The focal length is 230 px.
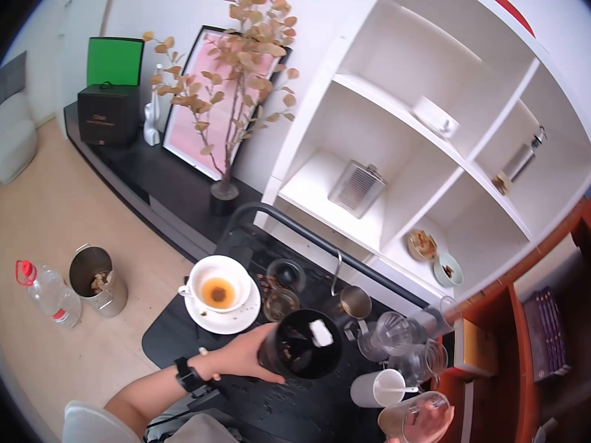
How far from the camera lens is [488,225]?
0.840 meters

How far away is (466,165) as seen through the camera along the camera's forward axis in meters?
0.386

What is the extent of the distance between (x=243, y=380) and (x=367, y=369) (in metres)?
0.261

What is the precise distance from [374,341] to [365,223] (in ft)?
1.292

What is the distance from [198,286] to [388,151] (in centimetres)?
94.2

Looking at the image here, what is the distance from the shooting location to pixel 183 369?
25.5 cm

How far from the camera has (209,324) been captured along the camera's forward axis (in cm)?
36.0

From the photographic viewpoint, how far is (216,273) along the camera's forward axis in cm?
39.9

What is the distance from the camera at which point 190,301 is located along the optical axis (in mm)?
379

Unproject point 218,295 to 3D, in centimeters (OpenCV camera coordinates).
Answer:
(-14.3, 13.6, 38.8)

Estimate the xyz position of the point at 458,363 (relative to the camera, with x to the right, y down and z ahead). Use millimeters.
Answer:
(502, 454, 472)

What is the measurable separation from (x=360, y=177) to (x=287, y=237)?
1.451 ft

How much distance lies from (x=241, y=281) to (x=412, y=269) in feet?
1.782

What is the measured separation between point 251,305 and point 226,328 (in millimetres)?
69

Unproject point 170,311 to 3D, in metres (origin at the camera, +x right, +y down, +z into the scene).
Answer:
(-0.237, 0.167, 0.357)

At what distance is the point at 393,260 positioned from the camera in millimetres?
653

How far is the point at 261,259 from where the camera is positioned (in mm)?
513

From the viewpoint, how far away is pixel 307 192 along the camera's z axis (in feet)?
2.567
